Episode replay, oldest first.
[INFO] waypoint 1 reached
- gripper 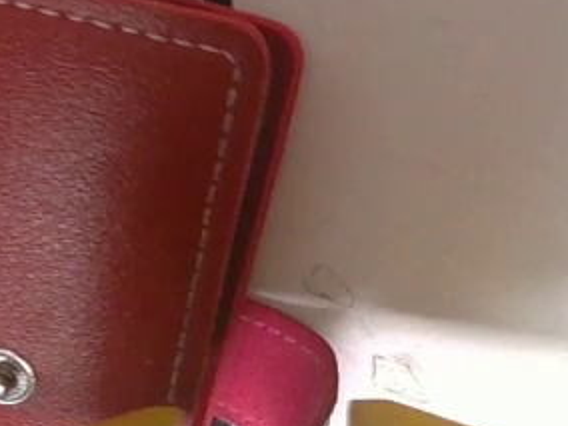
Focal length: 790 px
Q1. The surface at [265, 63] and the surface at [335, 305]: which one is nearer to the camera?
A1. surface at [265, 63]

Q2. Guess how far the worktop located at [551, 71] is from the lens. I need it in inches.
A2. 3.8

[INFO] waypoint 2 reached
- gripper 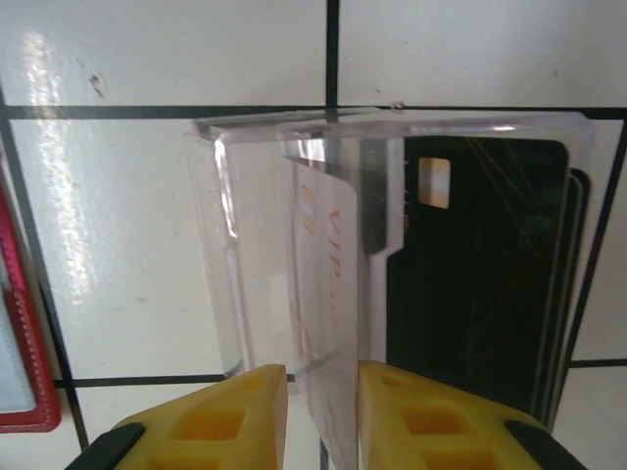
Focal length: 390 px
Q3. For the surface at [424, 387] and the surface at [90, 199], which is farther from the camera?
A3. surface at [90, 199]

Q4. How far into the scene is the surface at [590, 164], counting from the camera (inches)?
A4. 5.1

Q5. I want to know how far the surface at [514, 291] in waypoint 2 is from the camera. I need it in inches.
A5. 3.0

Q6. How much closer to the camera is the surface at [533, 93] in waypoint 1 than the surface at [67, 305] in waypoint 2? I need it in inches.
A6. 1.6

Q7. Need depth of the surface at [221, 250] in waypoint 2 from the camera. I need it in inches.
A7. 5.3

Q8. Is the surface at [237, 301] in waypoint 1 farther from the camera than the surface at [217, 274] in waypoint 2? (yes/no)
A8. no

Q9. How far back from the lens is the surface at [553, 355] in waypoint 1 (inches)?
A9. 4.4

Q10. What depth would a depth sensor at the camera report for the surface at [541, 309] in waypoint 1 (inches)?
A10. 4.3

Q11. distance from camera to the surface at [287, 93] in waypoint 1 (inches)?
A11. 3.9

